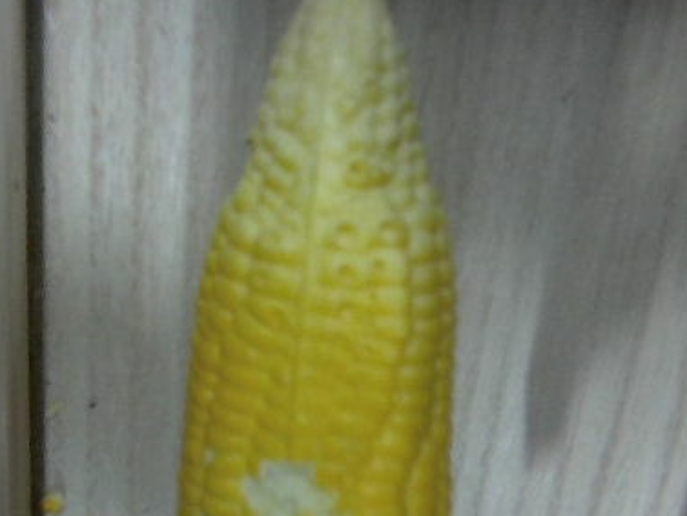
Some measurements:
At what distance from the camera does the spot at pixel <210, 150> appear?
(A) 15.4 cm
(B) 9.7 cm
A
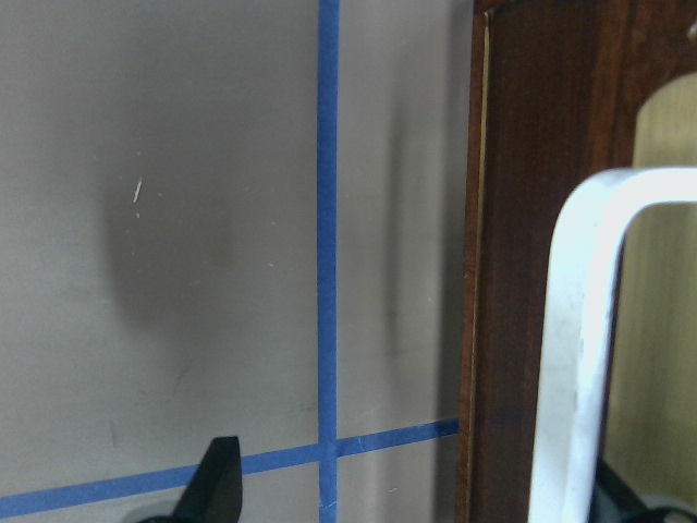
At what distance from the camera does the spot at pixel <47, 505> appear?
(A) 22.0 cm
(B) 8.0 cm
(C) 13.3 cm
A
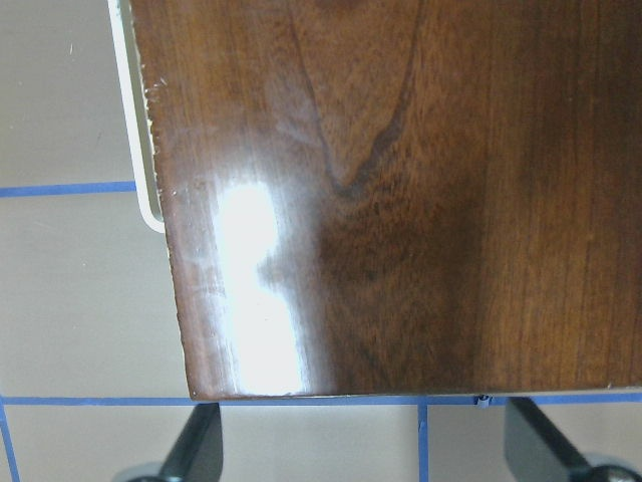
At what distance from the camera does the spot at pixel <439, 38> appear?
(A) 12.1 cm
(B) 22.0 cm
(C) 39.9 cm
B
